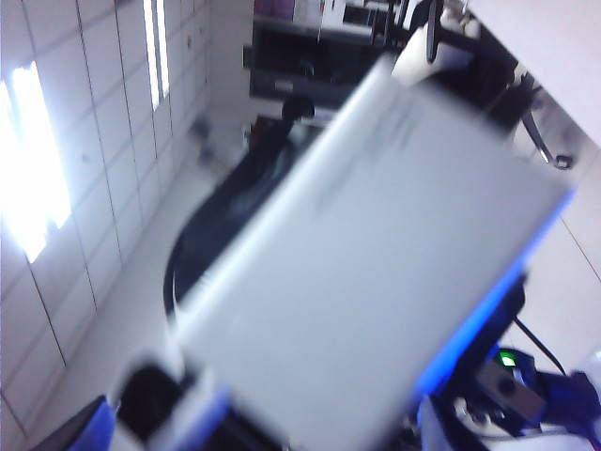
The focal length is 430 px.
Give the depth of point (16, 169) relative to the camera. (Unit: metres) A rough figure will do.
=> 2.40 m
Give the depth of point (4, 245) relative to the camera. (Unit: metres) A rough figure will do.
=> 2.42 m
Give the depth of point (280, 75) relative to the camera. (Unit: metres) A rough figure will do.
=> 4.99 m
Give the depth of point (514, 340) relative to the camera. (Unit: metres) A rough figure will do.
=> 1.79 m
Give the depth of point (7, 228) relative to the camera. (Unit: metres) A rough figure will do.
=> 2.42 m
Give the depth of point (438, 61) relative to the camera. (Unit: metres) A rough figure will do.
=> 1.56 m
